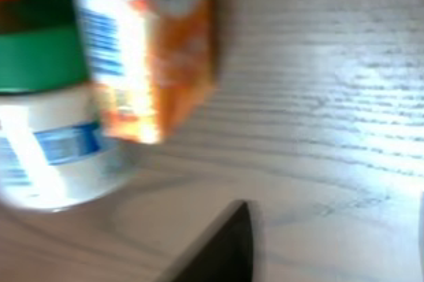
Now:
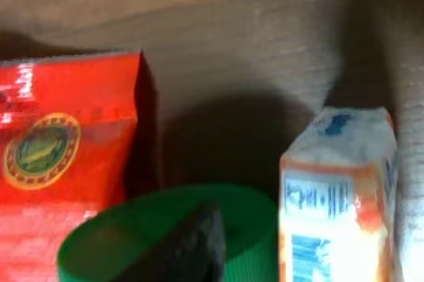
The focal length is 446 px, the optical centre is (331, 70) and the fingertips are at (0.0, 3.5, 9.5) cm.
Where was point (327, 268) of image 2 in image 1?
[112, 36]
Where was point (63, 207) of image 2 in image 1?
out of view
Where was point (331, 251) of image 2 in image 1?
[114, 24]
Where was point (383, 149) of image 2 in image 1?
out of view
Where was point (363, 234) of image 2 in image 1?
[134, 14]
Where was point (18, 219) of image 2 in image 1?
out of view
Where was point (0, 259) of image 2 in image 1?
out of view
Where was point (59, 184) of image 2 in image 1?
out of view
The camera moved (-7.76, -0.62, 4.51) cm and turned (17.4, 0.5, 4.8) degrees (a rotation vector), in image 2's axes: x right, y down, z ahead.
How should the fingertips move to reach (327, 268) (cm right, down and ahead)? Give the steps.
In image 1: (112, 36)
Lens distortion: small
Corrected for the turn = (112, 36) rotated by (-17.4, -0.5, -4.8) degrees = (104, 193)
Parallax in x = 104 - 327 = -223 px
Pixels from centre = 104 - 331 = -227 px
Depth = (focal length * move right - pixels from centre * move ahead) / parallax = (446 * (-7.76) - (-227) * 4.51) / (-223) = (-3460.96 - (-1023.77)) / (-223) = -2437.19 / (-223) = 10.9 cm
Right of the camera = (x - centre x) * depth / focal length = (327 - 331) * 10.9 / 446 = -0.1 cm
Down from the camera = (y - centre y) * depth / focal length = (268 - 70) * 10.9 / 446 = 4.8 cm
From the fingertips = (right, down, depth) - fingertips = (-0.1, 4.8, 10.9) - (0.0, 3.5, 9.5) = (-0.1, 1.3, 1.4) cm
Between the fingers? no
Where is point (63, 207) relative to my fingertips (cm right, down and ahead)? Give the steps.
In image 1: out of view, so can't triangulate
Depth ~ 15.4 cm
Right of the camera ~ -9.4 cm
Down from the camera ~ 4.8 cm
From the fingertips = (right, down, depth) - fingertips = (-9.4, 4.8, 15.4) - (0.0, 3.5, 9.5) = (-9.4, 1.3, 5.9) cm
Between the fingers? no
